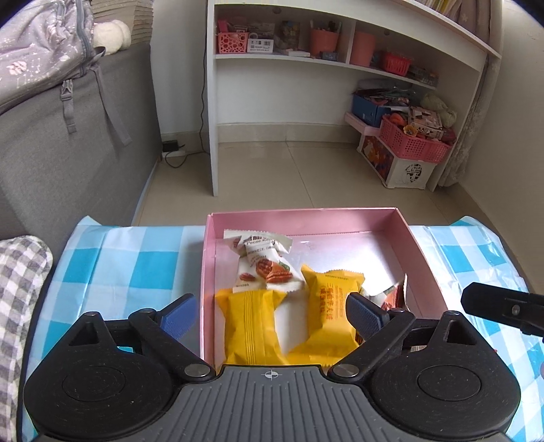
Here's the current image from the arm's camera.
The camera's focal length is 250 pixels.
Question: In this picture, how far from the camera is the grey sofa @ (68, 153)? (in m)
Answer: 0.334 m

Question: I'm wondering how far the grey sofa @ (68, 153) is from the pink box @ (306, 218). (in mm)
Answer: 434 mm

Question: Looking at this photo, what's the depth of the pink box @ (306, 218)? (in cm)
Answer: 31.6 cm

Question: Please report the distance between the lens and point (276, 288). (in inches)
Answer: 9.9 in

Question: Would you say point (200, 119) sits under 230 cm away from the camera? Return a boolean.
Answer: true

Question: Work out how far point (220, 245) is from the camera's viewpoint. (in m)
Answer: 0.314 m

